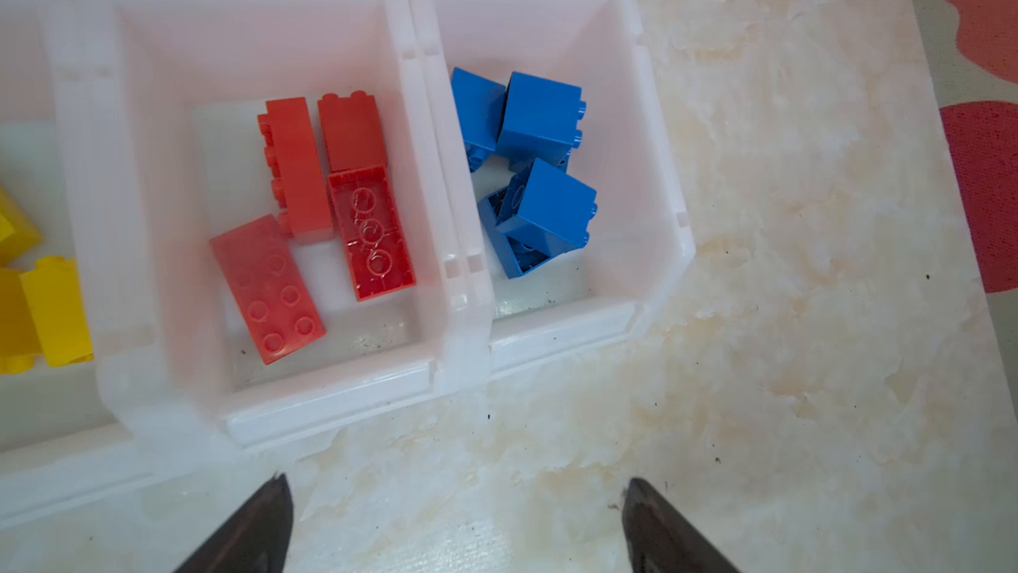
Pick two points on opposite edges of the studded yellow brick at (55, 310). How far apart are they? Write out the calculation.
True size ≈ 4.3 cm
Opposite edges: (46, 257), (66, 365)
Size in pixels = √((66 - 46)² + (365 - 257)²) = 110 px
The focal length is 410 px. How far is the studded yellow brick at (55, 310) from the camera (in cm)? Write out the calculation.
Distance from the camera = focal length × true size / size in pixels = 410 × 4.3 / 110 = 16.0 cm
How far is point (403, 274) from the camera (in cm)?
21.9
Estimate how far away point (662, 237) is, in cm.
20.9
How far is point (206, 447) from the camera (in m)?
0.17
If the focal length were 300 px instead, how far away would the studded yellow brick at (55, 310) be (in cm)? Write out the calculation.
Distance from the camera = focal length × true size / size in pixels = 300 × 4.3 / 110 = 11.7 cm
